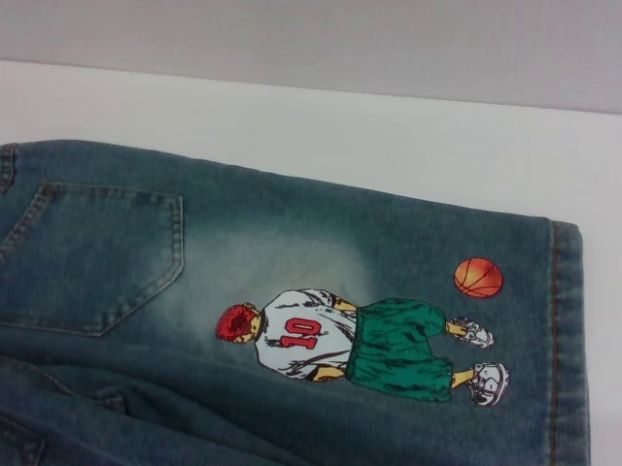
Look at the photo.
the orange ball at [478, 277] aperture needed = 2.7 cm
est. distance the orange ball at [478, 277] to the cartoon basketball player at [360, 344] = 8.2 cm
